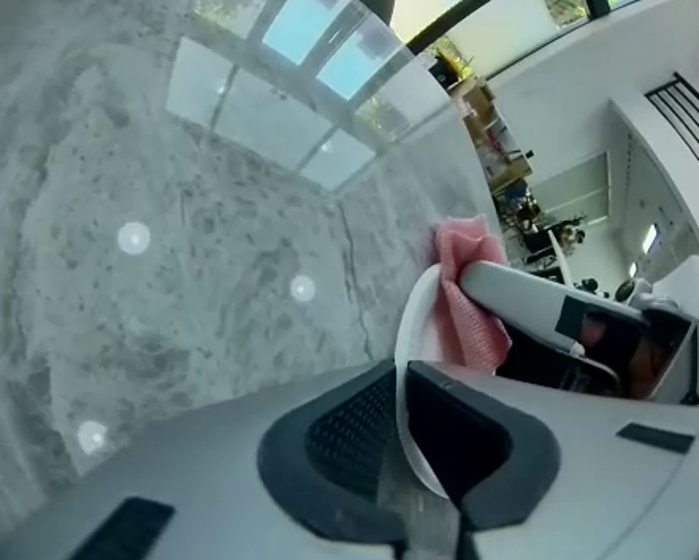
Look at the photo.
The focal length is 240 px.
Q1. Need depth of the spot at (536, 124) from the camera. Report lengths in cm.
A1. About 238.5 centimeters.

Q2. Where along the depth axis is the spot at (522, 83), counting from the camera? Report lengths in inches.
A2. About 74.6 inches.

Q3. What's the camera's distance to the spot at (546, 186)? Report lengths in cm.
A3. About 362.2 centimeters.

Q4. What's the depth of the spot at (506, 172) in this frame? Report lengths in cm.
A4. About 279.0 centimeters.

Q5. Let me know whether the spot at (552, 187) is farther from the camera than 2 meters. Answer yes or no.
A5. Yes.

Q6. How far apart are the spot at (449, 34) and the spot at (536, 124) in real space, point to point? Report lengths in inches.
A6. About 74.7 inches.

